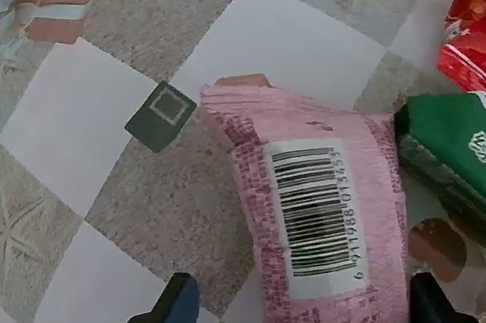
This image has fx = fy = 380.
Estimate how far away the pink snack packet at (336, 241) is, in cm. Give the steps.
Actual size ≈ 4.1 cm
Endpoints: (254, 256), (406, 229)
Size in pixels = √((406 - 254)² + (256 - 229)²) = 154 px
Depth = focal length × actual size / size in pixels = 380 × 4.1 / 154 = 10.1 cm
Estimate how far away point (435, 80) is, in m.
0.14
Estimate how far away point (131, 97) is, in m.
0.14
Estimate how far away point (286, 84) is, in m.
0.14
